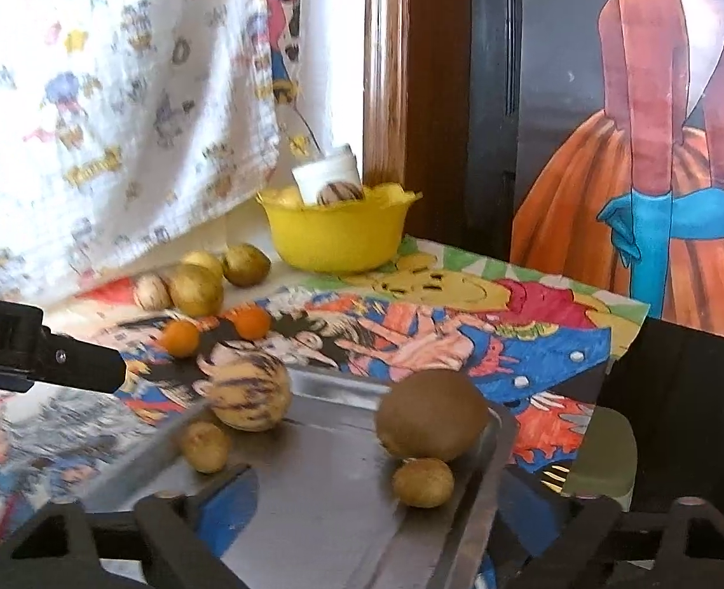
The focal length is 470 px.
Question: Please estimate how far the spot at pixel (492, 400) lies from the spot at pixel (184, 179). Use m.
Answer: 0.438 meters or so.

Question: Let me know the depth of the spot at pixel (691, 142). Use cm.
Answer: Approximately 60.8 centimeters.

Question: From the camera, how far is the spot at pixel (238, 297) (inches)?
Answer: Its depth is about 20.9 inches.

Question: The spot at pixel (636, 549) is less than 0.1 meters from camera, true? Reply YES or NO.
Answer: YES.

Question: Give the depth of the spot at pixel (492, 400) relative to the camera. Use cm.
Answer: 31.6 centimeters or so.

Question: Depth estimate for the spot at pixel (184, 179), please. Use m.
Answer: It's about 0.542 meters away.

